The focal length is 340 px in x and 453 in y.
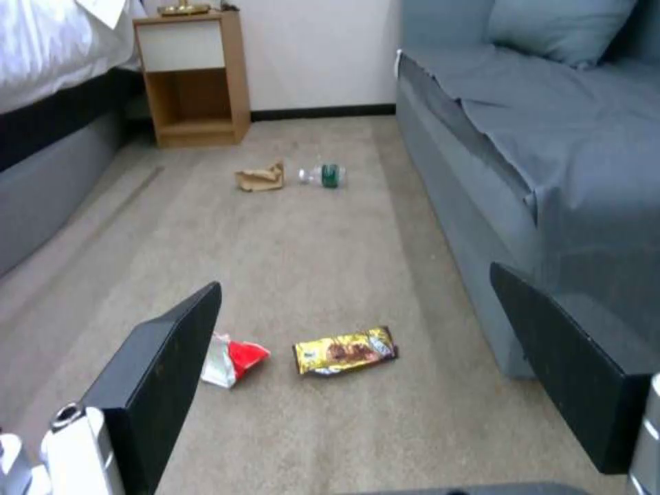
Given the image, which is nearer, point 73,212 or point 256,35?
point 73,212

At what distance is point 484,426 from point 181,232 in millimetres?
919

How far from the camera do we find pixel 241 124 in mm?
1721

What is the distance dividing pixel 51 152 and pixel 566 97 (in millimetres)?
1482

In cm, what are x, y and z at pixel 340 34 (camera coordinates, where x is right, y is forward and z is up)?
(5.6, 175.9, 81.5)

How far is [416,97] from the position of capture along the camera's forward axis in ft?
3.72

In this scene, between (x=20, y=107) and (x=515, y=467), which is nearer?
(x=515, y=467)

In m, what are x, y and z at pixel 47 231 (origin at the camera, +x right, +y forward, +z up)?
(-0.886, 1.057, 0.030)

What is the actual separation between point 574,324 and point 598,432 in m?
0.02

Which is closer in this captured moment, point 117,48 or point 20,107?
point 20,107

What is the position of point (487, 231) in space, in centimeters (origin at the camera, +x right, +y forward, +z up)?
(29.3, 62.9, 1.8)

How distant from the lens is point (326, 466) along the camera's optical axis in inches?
20.53

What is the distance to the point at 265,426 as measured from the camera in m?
0.57

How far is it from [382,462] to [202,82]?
1756 millimetres

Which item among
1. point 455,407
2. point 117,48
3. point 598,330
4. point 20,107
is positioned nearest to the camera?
point 598,330

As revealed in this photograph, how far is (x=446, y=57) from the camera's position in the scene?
48.24 inches

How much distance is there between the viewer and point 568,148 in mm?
515

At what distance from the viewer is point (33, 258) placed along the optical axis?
0.99 meters

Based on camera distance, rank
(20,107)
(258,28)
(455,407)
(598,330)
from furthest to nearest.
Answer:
1. (258,28)
2. (20,107)
3. (455,407)
4. (598,330)

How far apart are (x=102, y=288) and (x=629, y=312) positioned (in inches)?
42.51

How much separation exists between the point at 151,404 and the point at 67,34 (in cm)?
142.8

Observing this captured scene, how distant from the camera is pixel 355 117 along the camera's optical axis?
189.1cm

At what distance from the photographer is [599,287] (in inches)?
17.92
